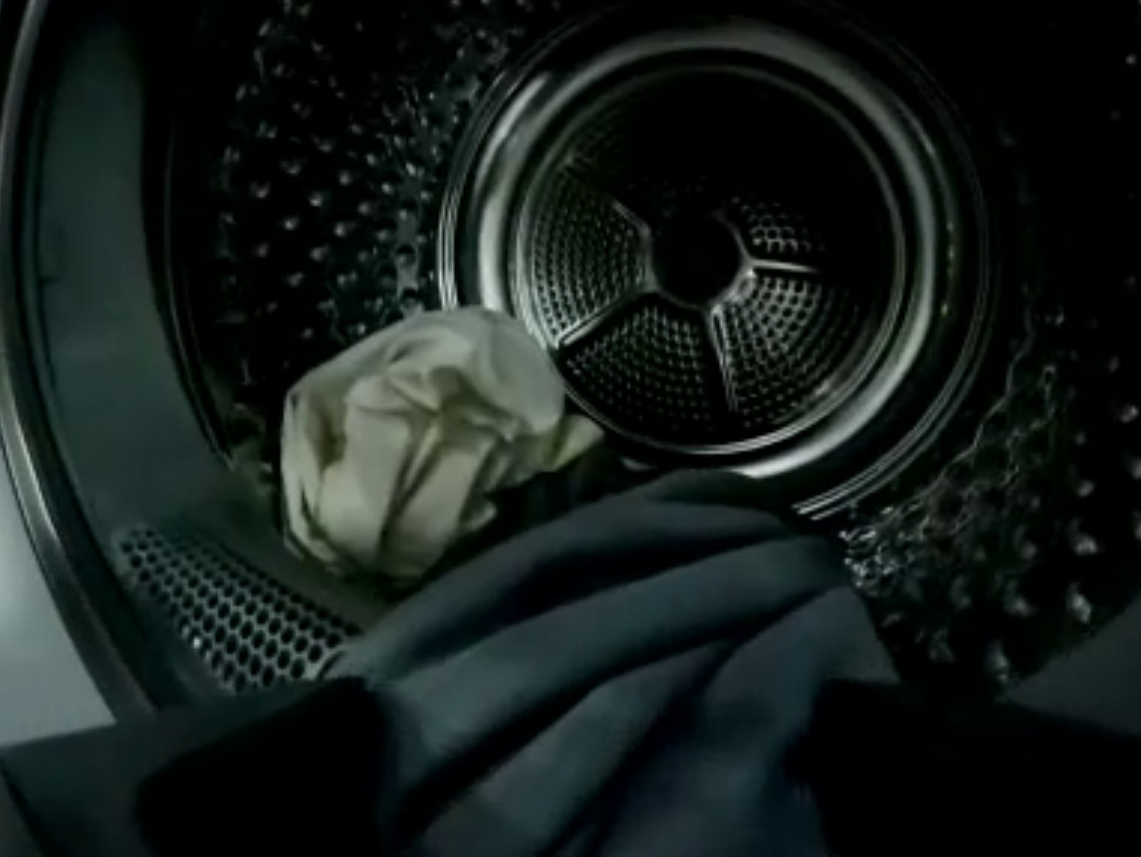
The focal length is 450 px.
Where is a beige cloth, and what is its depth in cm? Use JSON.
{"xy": [416, 443], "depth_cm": 21.4}
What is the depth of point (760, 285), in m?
0.427
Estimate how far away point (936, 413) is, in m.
0.367
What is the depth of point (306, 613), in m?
0.142
